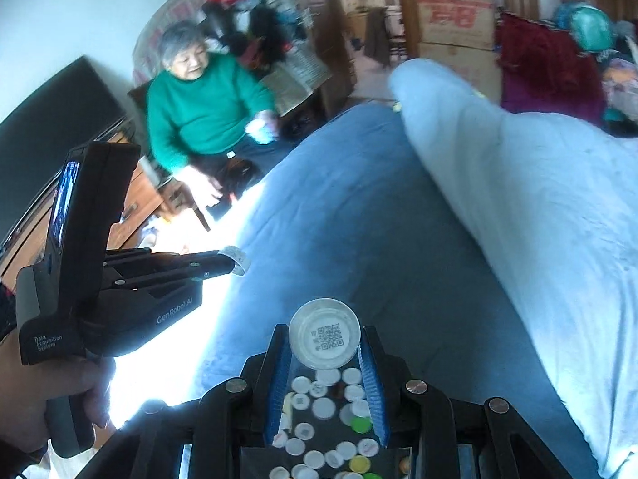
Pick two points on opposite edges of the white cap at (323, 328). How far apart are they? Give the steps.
Actual size: about 3.4 cm
Opposite edges: (320, 299), (328, 368)
Apparent size = sqrt((328 - 320)^2 + (368 - 299)^2) = 69 px
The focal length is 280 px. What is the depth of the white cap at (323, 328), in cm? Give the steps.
Depth = focal length * actual size / apparent size = 280 * 3.4 / 69 = 13.8 cm
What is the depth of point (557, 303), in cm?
38.5
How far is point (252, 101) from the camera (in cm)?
103.3
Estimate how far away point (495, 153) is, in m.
0.596
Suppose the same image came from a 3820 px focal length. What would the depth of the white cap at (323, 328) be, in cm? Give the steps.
Depth = focal length * actual size / apparent size = 3820 * 3.4 / 69 = 188.2 cm
